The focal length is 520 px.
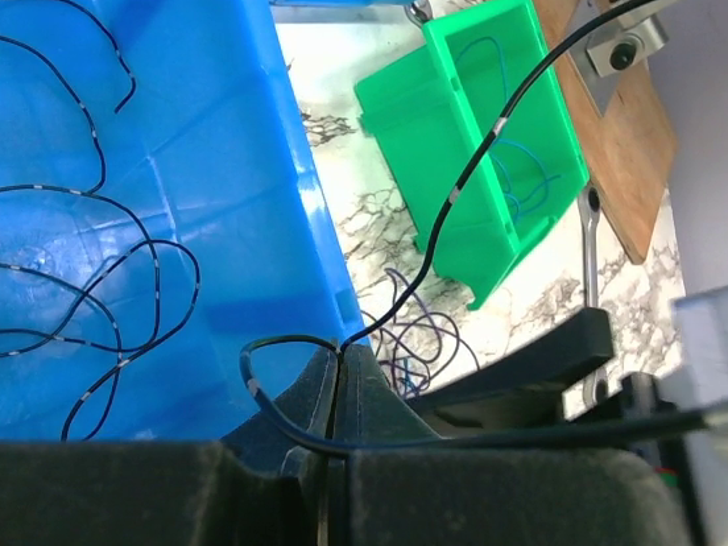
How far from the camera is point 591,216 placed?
1.750ft

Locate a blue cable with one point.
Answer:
[524,168]

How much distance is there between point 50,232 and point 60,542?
22.7 cm

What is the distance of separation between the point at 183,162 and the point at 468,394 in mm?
159

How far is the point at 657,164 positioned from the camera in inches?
25.75

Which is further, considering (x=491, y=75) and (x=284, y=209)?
(x=491, y=75)

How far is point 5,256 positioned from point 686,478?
26.0 centimetres

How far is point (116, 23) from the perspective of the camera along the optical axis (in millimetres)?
237

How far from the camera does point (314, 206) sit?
0.585 feet

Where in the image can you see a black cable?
(471,168)

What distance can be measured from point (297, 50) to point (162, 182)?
0.422 ft

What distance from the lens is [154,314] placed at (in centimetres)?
24.5

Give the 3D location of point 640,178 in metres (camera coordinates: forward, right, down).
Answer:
(0.617, 0.331, -0.113)

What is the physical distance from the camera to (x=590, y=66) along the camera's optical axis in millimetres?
541

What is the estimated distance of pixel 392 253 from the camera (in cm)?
35.7

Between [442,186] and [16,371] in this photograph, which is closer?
[16,371]

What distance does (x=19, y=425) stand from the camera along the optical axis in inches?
8.12

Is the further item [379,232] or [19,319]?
[379,232]

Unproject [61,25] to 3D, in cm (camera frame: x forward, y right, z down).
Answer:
(23.1, -13.3, -10.9)
